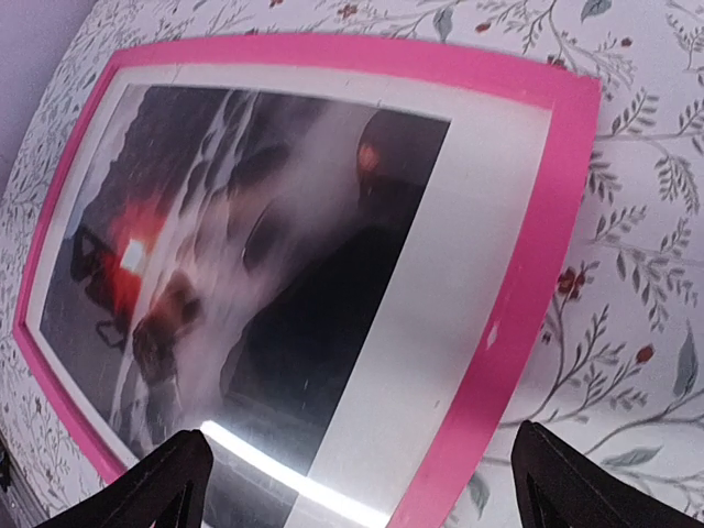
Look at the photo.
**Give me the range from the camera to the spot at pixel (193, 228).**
21.3 centimetres

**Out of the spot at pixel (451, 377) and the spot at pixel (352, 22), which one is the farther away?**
the spot at pixel (352, 22)

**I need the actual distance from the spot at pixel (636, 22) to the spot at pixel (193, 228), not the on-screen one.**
29.5 centimetres

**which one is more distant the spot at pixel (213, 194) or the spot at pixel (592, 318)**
the spot at pixel (213, 194)

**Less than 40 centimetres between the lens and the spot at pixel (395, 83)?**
yes

